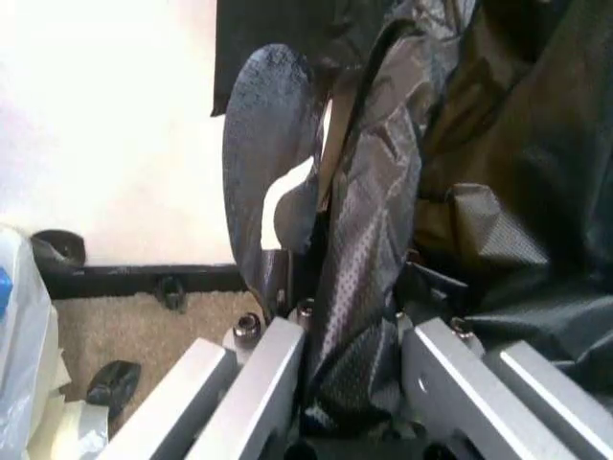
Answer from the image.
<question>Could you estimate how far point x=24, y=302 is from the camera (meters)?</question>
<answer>About 0.382 m</answer>
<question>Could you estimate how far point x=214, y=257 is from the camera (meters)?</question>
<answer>About 0.512 m</answer>
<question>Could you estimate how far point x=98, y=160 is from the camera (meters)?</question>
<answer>About 0.379 m</answer>
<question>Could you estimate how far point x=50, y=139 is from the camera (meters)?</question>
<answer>About 0.355 m</answer>
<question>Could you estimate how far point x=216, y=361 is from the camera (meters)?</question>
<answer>About 0.077 m</answer>
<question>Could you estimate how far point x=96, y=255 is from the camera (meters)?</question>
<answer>About 0.472 m</answer>
